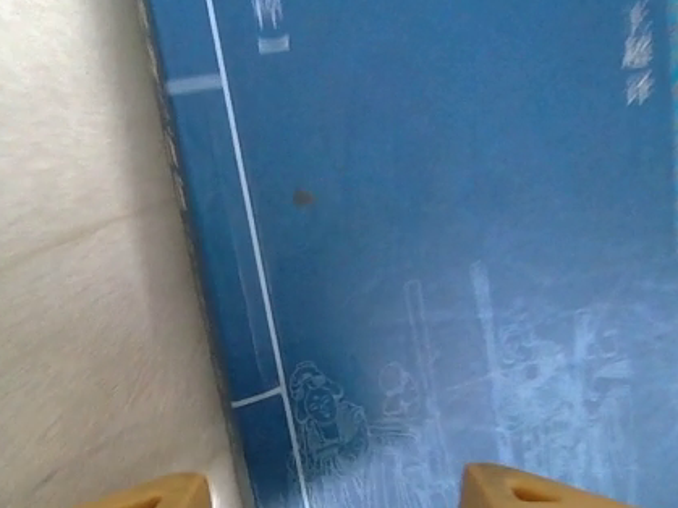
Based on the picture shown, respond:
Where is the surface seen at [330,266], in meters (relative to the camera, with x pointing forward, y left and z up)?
(0.099, 0.001, -0.002)

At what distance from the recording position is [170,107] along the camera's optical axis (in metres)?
0.09

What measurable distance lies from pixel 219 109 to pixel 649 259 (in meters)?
0.08

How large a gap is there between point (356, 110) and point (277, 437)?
5.3 centimetres

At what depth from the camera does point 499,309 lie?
0.353 ft

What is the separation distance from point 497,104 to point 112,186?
0.06 m

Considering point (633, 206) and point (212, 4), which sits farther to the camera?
point (633, 206)

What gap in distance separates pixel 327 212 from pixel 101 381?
0.04 m

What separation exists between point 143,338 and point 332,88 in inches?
1.89

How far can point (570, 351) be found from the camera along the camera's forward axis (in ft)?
0.37

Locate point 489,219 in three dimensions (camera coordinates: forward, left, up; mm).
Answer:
(104, -25, 6)

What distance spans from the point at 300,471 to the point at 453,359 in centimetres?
3.2

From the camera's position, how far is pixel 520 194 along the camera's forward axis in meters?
0.10

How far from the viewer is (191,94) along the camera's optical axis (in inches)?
3.48

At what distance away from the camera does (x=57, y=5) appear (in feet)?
0.29

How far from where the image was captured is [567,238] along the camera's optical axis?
108mm

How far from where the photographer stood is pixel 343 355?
102mm

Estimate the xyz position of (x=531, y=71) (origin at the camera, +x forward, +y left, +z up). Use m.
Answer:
(0.101, -0.030, 0.029)

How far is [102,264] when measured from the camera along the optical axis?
0.09 m

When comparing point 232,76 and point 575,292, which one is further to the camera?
point 575,292
